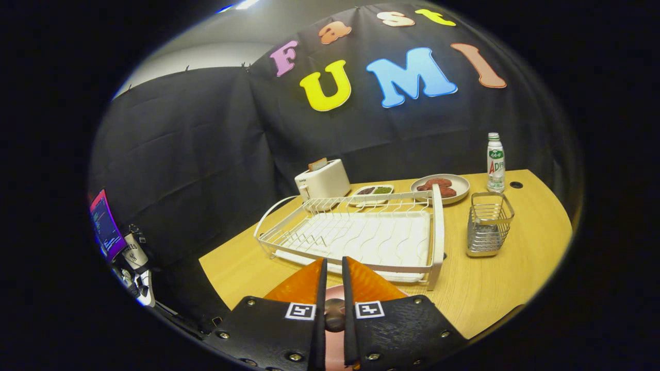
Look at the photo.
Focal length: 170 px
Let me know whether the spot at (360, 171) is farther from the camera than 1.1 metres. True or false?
false
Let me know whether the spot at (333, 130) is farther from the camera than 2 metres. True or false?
false
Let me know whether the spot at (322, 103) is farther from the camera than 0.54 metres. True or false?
true
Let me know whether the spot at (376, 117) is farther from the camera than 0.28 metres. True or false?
true
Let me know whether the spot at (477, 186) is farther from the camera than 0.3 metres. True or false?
true
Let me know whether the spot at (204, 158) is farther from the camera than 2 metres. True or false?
false
